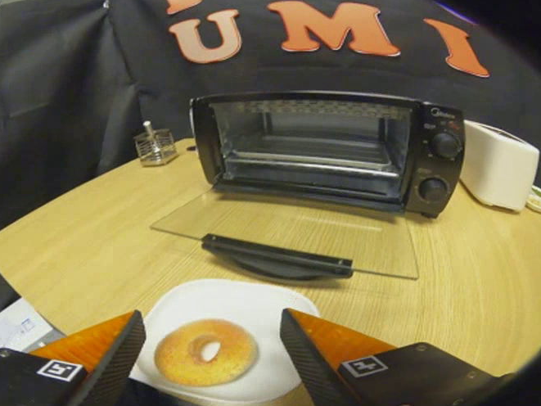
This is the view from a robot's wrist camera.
Is point (159, 178) farther from the camera than point (118, 212), or is it the other way around?
A. point (159, 178) B. point (118, 212)
=> A. point (159, 178)
Is point (307, 123) farther from the camera than point (359, 258), or is it the other way around?
A. point (307, 123) B. point (359, 258)
=> A. point (307, 123)
Is point (287, 233) farther from the camera than point (227, 174), or is it the other way around?
A. point (287, 233) B. point (227, 174)
=> B. point (227, 174)
From the camera, how far is point (111, 96)?
A. 51.6 cm B. 34.7 cm C. 76.7 cm D. 23.3 cm
=> A. 51.6 cm
Calculate the distance from point (359, 258) to point (159, 178).
A. 24.2 cm B. 48.8 cm
=> B. 48.8 cm
